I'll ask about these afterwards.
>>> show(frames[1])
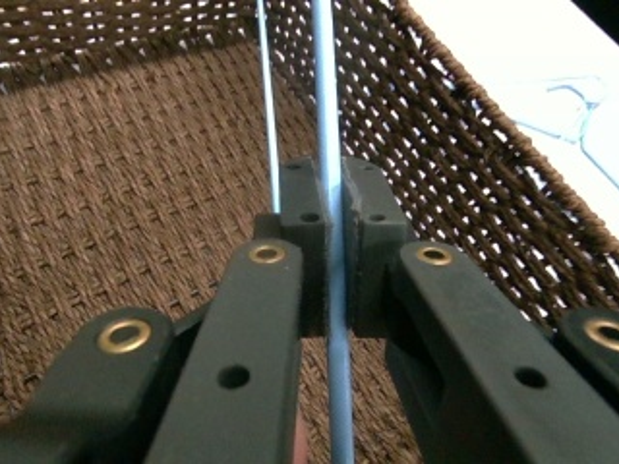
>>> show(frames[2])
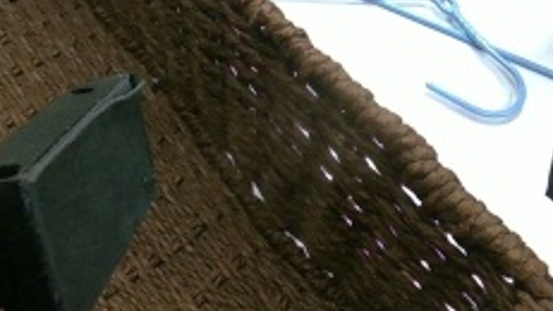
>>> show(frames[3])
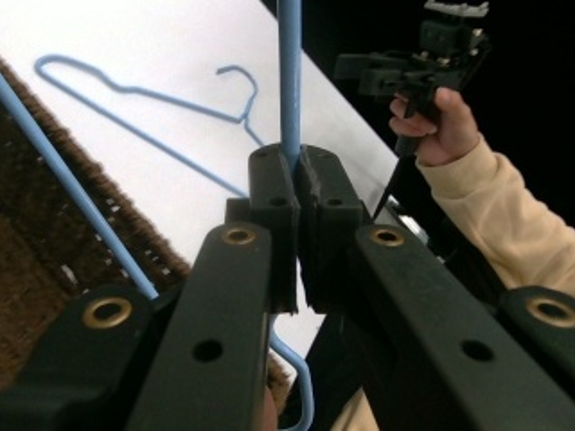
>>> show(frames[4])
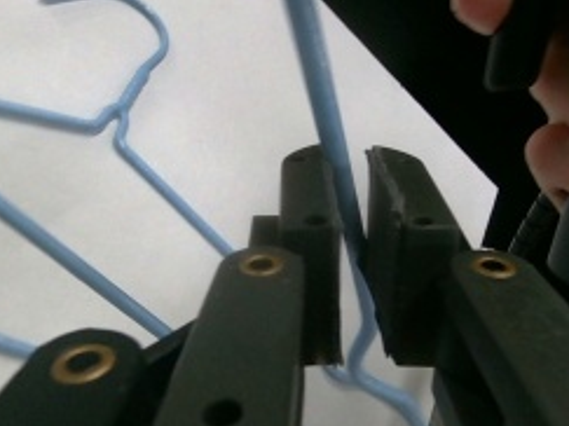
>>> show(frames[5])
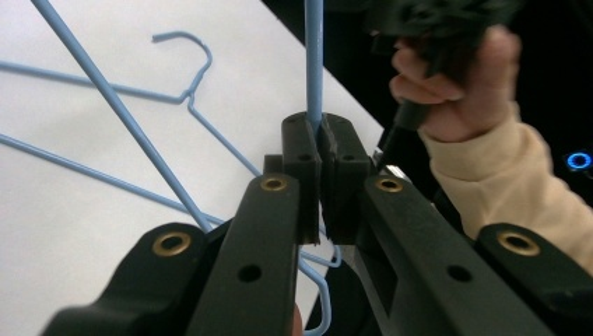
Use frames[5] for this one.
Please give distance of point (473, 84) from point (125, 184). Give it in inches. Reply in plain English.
That's roughly 10.6 inches.
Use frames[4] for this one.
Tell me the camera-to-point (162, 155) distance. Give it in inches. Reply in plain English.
9.6 inches.
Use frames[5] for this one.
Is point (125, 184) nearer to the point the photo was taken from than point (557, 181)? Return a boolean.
true
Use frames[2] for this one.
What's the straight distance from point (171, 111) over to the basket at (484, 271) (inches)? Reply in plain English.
Roughly 7.3 inches in a straight line.
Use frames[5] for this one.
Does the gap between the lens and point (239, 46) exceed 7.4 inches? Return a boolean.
true
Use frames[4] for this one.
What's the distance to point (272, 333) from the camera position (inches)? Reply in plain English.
Roughly 2.5 inches.
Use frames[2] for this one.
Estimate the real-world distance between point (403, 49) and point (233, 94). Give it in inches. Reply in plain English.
6.0 inches or so.
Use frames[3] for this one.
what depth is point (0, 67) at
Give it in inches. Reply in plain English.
It's about 6.8 inches away.
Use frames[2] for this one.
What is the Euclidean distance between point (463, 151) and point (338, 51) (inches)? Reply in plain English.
Around 3.7 inches, point to point.
